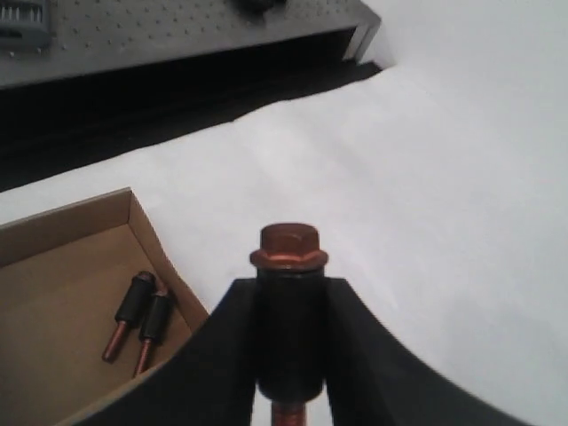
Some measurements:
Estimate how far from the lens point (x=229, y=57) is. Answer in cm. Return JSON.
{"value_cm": 52.0}
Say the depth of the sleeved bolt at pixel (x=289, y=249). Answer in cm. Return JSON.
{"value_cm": 10.5}
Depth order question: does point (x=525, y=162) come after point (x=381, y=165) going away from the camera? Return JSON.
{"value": true}
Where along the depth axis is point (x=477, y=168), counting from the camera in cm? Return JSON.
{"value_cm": 61.7}
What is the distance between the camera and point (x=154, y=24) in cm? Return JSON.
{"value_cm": 46.3}
